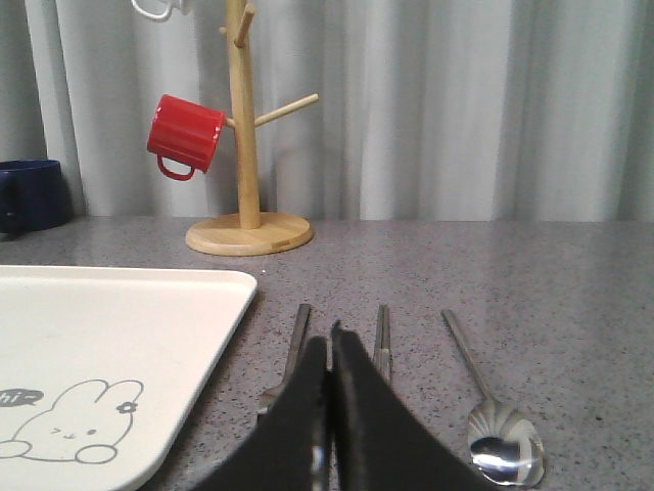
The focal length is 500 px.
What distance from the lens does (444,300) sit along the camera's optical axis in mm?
432

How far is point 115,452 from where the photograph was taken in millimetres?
256

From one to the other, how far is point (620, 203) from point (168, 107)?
1.875 feet

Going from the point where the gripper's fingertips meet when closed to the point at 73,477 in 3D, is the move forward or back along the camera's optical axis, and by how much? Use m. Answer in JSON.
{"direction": "forward", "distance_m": 0.123}

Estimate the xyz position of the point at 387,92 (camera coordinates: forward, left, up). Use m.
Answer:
(0.623, -0.079, 0.174)

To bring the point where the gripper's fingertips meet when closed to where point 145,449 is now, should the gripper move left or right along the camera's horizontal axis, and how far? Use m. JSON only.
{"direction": "left", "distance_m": 0.093}

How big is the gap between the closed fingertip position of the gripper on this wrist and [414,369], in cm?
22.6

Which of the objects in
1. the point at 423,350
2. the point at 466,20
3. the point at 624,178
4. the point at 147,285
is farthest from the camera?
the point at 624,178

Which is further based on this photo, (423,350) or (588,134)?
(588,134)

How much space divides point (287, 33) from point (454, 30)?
0.20m

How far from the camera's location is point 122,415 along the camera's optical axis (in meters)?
0.28

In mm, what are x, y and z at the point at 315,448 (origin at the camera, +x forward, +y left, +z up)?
(71, 1, -30)

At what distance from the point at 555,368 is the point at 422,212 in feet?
1.22

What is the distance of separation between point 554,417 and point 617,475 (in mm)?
45

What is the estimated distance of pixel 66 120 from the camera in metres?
0.69

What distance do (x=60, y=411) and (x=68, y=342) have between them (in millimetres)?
85

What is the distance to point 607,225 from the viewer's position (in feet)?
2.11

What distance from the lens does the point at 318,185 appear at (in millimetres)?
682

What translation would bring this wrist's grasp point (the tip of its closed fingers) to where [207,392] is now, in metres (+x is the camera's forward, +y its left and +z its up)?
(0.190, 0.073, -0.064)

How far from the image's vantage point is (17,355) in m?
0.35

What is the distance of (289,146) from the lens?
2.166 feet

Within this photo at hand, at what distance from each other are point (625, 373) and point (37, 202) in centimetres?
64.2

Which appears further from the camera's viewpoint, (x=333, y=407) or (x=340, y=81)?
(x=340, y=81)

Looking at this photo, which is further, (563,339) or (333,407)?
(563,339)

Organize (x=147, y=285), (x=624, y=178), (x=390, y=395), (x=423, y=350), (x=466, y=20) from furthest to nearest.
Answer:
(x=624, y=178) → (x=466, y=20) → (x=147, y=285) → (x=423, y=350) → (x=390, y=395)

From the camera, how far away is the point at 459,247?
1.856 feet

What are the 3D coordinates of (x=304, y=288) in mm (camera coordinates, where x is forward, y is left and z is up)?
(455, 18, -50)
